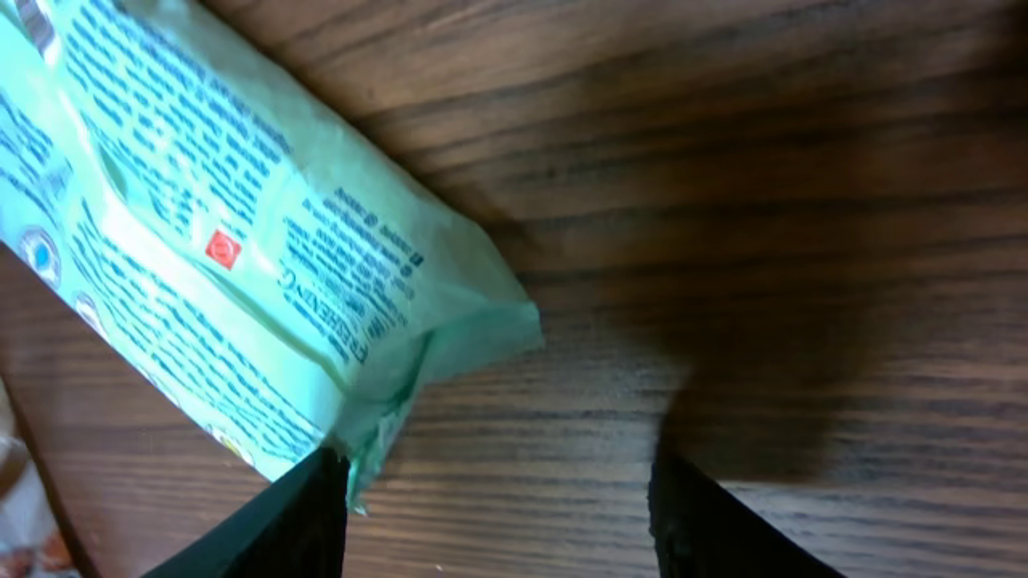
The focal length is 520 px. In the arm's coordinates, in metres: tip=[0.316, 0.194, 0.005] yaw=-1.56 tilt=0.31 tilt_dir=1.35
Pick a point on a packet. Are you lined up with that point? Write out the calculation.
Packet: pixel (280, 278)
Going straight down, the gripper lands at: (529, 433)
Error right in the picture ~ -0.041 m
Error up in the picture ~ 0.035 m
Picture right, in the arm's axes = (cos(yaw), sin(yaw)) = (cos(-1.56), sin(-1.56)) = (0.011, -1.000)
Picture up, in the arm's axes = (-sin(yaw), cos(yaw)) = (1.000, 0.011)
Move = error right * picture right + error up * picture up = -0.041 * (0.011, -1.000) + 0.035 * (1.000, 0.011) = (0.035, 0.041) m
Target = tip + move = (0.316, 0.194) + (0.035, 0.041) = (0.351, 0.235) m
Length of the move = sqrt(0.035**2 + 0.041**2) = 0.054 m
Lined up (within 0.02 m)? 0.054 >= 0.02, so no
